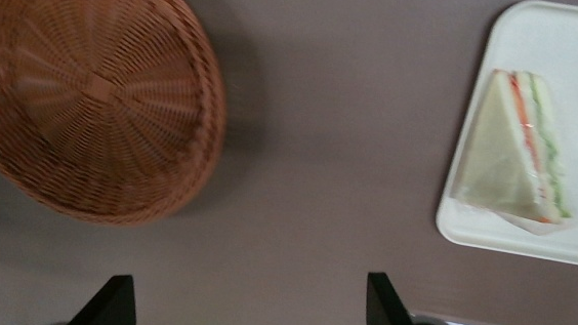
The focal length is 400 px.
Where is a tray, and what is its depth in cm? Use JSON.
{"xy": [572, 45], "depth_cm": 37.8}
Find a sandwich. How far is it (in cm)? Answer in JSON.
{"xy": [510, 170], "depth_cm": 36.9}
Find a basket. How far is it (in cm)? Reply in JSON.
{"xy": [98, 91], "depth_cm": 43.4}
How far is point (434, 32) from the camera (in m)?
0.390
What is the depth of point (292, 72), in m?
0.419
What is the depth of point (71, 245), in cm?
53.4
